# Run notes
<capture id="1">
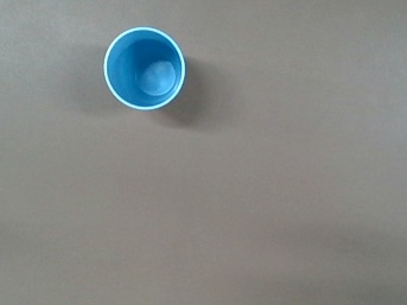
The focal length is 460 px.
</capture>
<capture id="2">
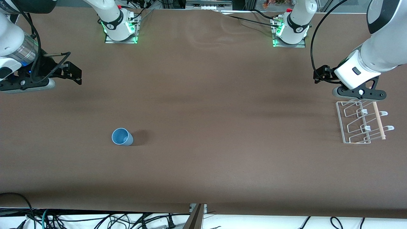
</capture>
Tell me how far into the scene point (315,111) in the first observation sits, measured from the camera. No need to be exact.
Around 0.56 m.
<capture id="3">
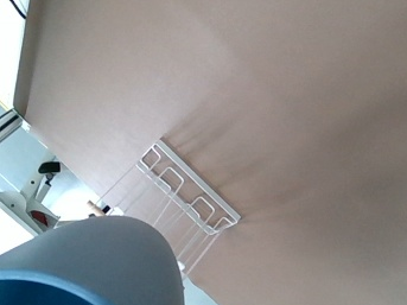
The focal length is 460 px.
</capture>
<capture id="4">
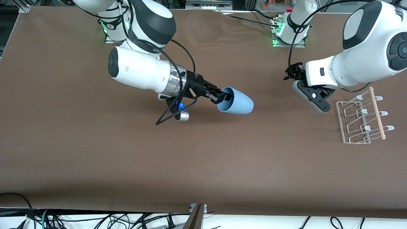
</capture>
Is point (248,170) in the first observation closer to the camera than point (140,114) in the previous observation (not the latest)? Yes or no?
Yes.
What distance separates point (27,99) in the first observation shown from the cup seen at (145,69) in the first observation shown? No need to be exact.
Around 0.14 m.
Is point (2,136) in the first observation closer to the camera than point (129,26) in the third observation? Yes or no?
Yes.
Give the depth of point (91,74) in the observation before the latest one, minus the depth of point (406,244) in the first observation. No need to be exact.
0.33 m.
